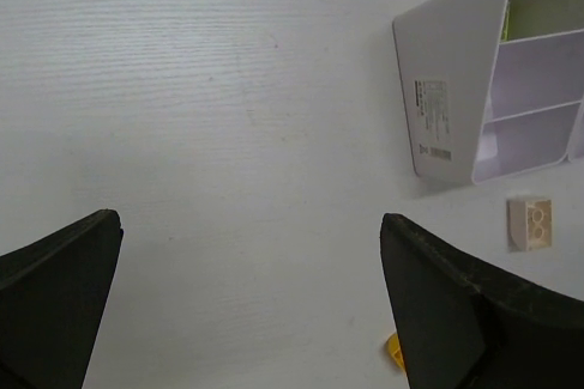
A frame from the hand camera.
* **the small tan plastic brick lateral position vs fingertips:** Right: 25 centimetres.
* **TCP approach distance the small tan plastic brick:** 16 centimetres.
